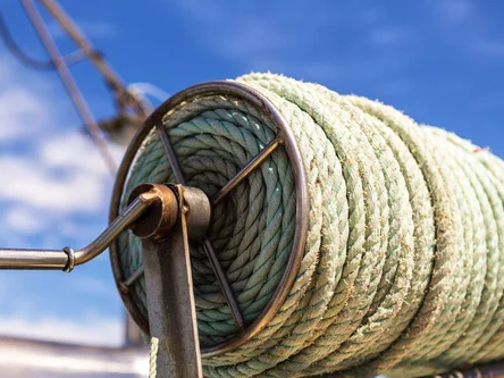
- The spot at pixel [221, 326] from the metal reel located at [218, 198], distance? Tell me briefly.
- Close to 0.19 meters.
- What distance separates the metal reel from the camera? Tell me briefly.
- Roughly 1.69 meters from the viewpoint.
- How far does the camera sit from the spot at pixel [165, 149]? Tell me briefly.
- Maybe 1.79 meters.
